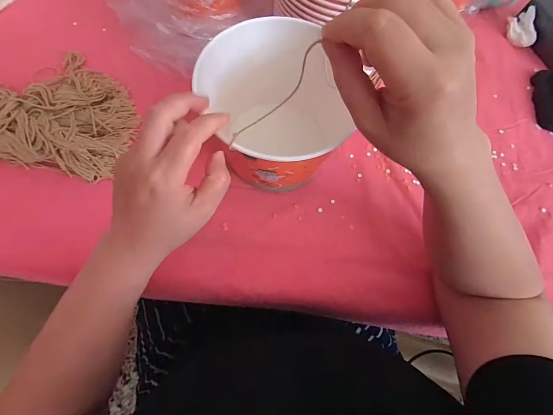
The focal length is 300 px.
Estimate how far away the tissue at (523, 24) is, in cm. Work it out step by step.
Endpoints: (529, 5), (529, 47)
Actual size ≈ 6.9 cm
Size in pixels = 47 - 5 = 42 px
Distance = focal length · actual size / size in pixels = 300 · 6.9 / 42 = 49.3 cm
